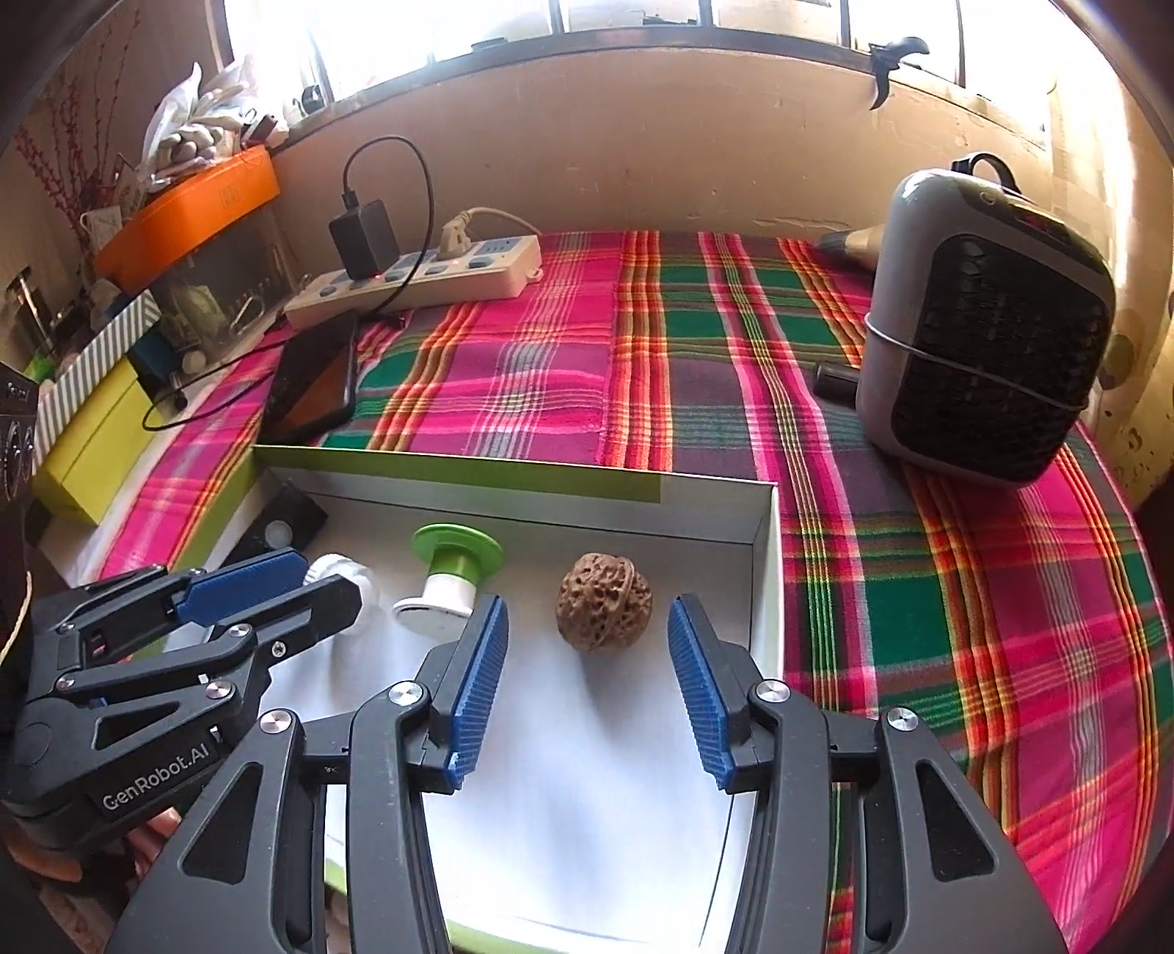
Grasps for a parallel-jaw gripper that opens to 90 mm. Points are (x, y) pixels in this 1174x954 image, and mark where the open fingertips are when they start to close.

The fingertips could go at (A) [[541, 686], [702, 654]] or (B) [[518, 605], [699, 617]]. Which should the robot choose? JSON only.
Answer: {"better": "B", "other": "slips"}

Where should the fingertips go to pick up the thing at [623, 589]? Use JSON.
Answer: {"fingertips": [[529, 632], [682, 602]]}

